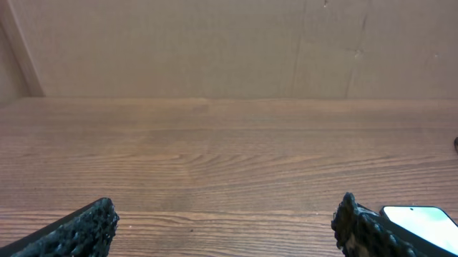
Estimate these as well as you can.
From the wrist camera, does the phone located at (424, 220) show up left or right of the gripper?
right
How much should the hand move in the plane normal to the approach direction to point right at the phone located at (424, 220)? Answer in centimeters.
right 23.5 cm / down 14.9 cm
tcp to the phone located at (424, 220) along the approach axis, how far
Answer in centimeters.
13.0 cm
